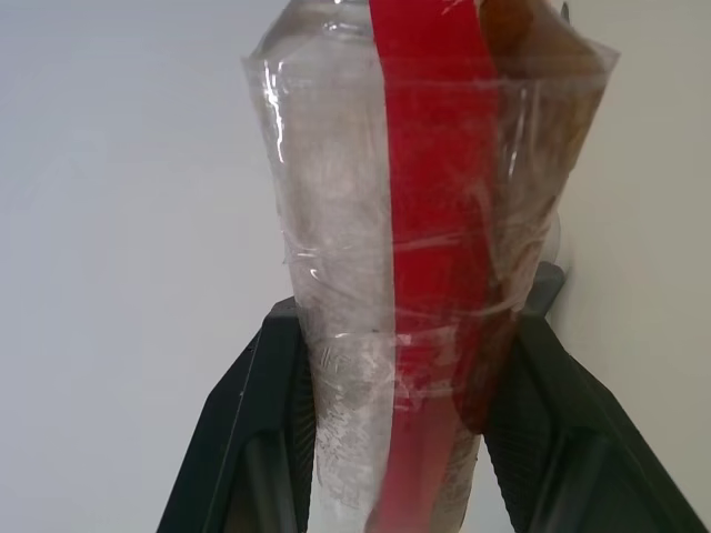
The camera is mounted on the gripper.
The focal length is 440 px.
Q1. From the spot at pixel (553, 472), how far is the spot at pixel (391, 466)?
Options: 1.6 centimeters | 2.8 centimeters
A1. 2.8 centimeters

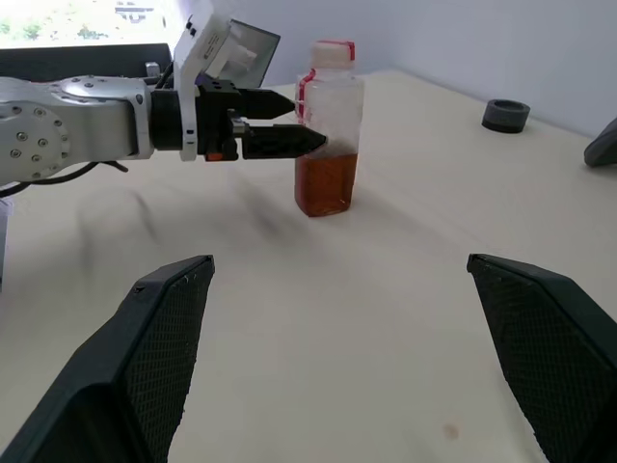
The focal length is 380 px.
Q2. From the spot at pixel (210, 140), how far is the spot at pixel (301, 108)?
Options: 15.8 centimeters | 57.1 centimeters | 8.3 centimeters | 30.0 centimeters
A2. 8.3 centimeters

